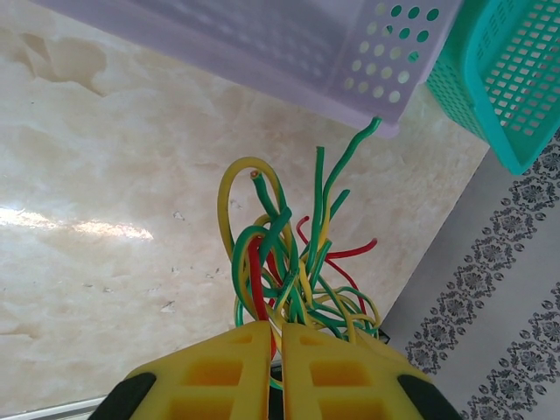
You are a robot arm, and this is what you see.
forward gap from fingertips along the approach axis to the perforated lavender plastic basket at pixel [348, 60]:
24.5 centimetres
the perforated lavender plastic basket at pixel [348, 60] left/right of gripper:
right
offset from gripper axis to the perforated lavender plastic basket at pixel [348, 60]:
right: 6.0 centimetres / up: 6.0 centimetres
